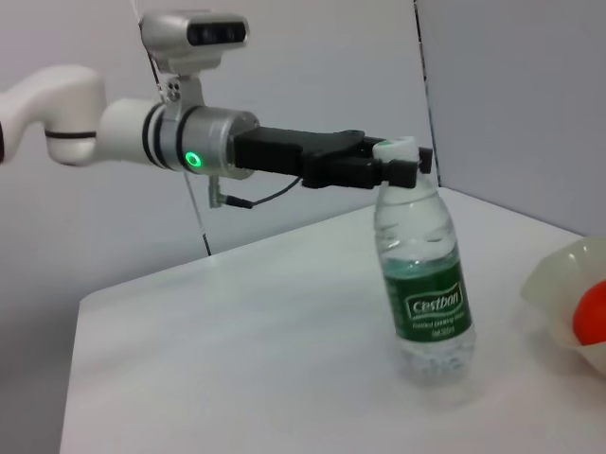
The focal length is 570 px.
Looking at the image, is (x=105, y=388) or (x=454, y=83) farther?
(x=454, y=83)

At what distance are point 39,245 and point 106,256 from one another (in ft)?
0.291

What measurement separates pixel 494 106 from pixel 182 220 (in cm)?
47.2

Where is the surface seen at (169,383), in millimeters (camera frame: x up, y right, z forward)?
(-152, -137, 565)

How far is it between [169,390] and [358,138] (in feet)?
0.999

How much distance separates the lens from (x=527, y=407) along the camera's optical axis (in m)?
0.433

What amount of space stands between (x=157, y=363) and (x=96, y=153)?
0.237 meters

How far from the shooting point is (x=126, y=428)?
51.0 cm

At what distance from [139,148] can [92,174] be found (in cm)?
36.1

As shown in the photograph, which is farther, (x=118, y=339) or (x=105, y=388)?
(x=118, y=339)

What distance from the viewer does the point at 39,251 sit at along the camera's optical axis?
0.802 m

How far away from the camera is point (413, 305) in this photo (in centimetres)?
43.8

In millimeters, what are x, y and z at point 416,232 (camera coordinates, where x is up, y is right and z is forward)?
(-3, 79, 425)

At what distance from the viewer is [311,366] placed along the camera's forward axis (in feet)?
1.780

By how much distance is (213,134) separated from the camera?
447 millimetres

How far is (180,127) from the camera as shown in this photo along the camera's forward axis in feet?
1.497

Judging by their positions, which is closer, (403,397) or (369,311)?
(403,397)

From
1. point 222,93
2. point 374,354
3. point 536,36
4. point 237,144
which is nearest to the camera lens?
point 237,144

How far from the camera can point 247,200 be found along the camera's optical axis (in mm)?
882

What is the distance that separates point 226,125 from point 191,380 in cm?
26.2

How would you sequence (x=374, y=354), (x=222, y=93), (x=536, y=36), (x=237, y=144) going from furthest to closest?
(x=222, y=93), (x=536, y=36), (x=374, y=354), (x=237, y=144)

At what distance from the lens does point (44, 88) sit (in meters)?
0.465

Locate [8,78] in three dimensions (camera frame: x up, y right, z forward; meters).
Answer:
(0.189, -0.377, 0.725)
